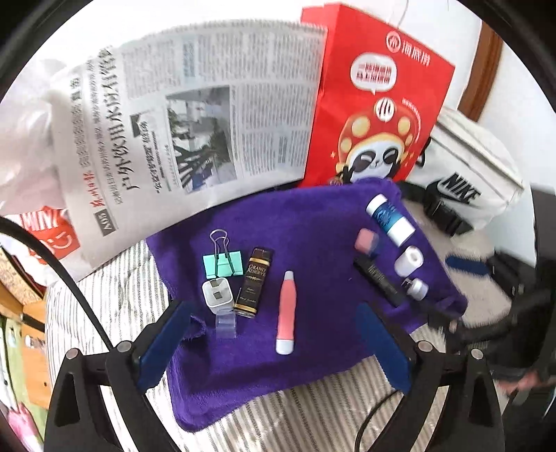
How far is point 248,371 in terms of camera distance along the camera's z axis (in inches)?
6.91

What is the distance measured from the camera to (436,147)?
0.270 metres

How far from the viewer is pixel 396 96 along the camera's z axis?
0.633 feet

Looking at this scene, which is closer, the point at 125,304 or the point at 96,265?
the point at 96,265

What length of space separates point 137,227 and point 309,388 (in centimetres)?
21.6

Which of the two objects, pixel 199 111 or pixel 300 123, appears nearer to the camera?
pixel 199 111

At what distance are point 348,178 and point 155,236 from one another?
267 millimetres

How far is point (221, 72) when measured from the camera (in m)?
0.141

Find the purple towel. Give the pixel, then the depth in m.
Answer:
(306, 223), 0.278 m

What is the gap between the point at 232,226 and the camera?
254 mm

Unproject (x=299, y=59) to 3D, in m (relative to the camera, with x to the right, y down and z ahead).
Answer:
(0.024, -0.175, 0.148)

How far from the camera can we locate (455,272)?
0.260 metres

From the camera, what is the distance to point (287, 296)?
0.212 m

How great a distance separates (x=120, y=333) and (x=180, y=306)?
0.172 m

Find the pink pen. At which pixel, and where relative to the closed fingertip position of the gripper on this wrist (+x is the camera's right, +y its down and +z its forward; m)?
(287,312), offset (0.013, 0.035, 0.072)

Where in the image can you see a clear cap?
(226, 326)

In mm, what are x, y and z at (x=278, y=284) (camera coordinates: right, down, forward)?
(4, 47, 229)

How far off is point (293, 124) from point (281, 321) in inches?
8.07

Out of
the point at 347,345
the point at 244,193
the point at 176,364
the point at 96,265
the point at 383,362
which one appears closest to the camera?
the point at 383,362

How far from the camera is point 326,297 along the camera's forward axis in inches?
8.86
